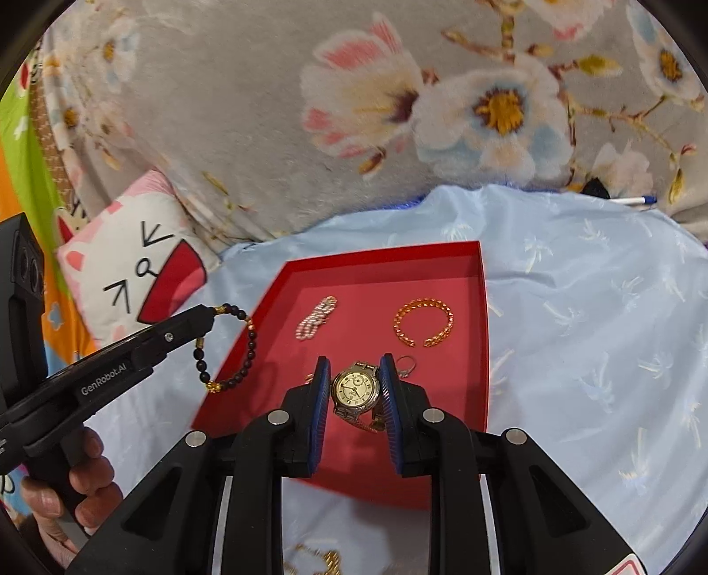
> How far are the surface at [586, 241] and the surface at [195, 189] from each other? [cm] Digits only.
65.7
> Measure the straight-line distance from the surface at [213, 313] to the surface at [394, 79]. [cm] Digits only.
31.7
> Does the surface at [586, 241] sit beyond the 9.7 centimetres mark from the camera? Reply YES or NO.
YES
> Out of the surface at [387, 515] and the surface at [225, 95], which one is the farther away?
surface at [225, 95]
